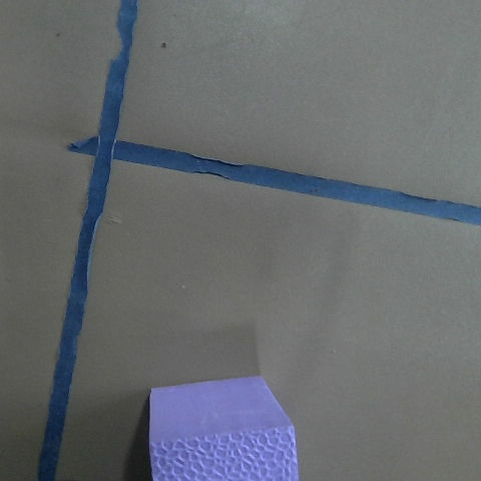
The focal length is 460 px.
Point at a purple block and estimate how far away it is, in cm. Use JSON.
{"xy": [214, 430], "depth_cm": 19.4}
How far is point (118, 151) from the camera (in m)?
0.24
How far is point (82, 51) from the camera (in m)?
0.24
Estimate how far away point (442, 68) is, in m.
0.25
